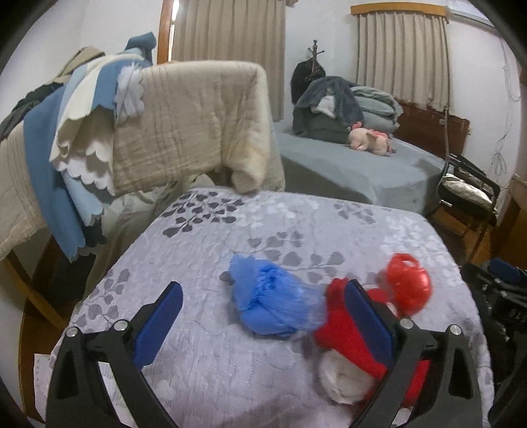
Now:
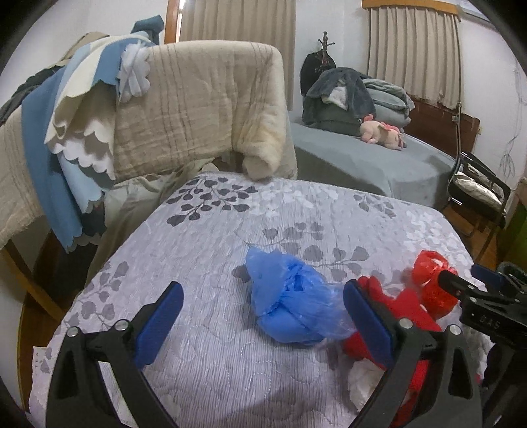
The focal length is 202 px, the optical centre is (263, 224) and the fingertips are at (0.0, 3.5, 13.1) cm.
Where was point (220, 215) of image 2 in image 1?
[210, 227]
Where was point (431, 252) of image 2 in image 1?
[404, 255]
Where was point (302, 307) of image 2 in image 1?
[275, 303]
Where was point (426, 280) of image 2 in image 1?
[398, 280]
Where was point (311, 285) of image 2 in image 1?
[283, 285]
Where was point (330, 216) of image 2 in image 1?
[310, 225]
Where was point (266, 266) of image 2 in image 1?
[245, 270]
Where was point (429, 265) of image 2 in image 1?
[399, 266]
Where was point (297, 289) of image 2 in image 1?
[271, 289]
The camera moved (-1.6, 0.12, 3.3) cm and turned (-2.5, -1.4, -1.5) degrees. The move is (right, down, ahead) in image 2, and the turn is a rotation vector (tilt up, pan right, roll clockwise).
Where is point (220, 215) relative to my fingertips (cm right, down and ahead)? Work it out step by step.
Match in image 1: (210, 227)
Lens distortion: small
With the camera's turn undone = (210, 227) rotated by (2.5, 1.4, 1.5) degrees = (215, 217)
Disparity in x = 215 - 220 = -5 px, too small to triangulate
Estimated depth ~ 29.3 cm
Right of the camera = (x - centre x) * depth / focal length = (220 - 263) * 29.3 / 202 = -6.2 cm
Down from the camera = (y - centre y) * depth / focal length = (215 - 224) * 29.3 / 202 = -1.3 cm
Offset = (right, down, depth) - fingertips = (-6.2, -1.3, 29.3) - (0.0, 3.5, 13.1) = (-6.2, -4.8, 16.2) cm
Between the fingers? no
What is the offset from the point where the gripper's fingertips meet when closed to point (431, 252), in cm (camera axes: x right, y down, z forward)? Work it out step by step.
Match in image 1: (404, 255)
Lens distortion: too large to triangulate
Estimated depth ~ 18.2 cm
Right of the camera ~ 20.6 cm
Down from the camera ~ 3.4 cm
Offset = (right, down, depth) - fingertips = (20.6, 3.4, 18.2) - (0.0, 3.5, 13.1) = (20.6, -0.1, 5.1) cm
Between the fingers? no
